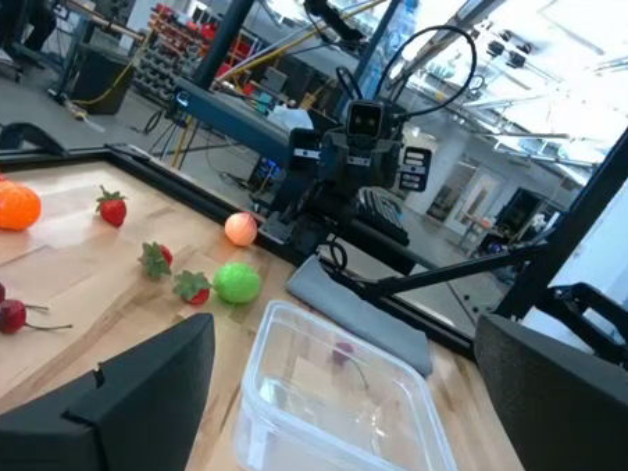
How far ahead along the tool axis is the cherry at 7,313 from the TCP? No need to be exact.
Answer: approximately 15 centimeters
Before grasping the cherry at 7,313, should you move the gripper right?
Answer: no
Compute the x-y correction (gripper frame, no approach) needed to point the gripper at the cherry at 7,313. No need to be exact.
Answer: left by 20 centimeters / down by 7 centimeters
